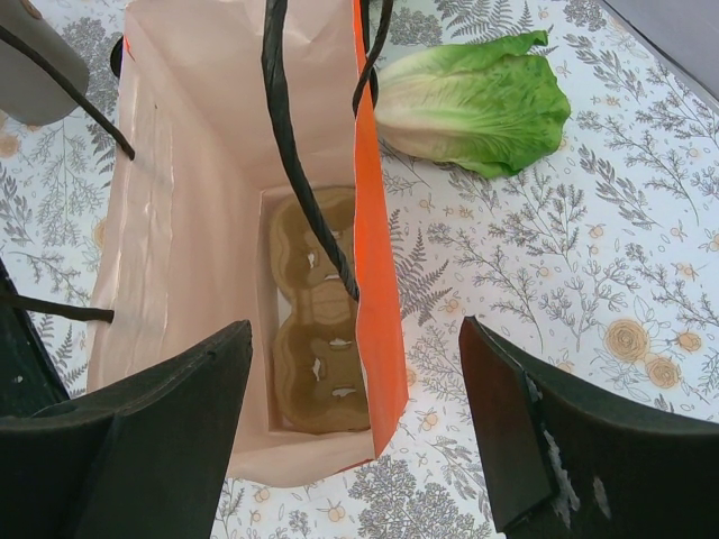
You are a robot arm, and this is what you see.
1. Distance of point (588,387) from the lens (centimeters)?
9.1 cm
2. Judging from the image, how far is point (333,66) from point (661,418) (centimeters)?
24.2 cm
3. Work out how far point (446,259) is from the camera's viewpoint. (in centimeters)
43.6 cm
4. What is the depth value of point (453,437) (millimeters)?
399 mm
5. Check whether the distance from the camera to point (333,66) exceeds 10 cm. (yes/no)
Yes
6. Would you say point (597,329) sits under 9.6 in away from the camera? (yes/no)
No
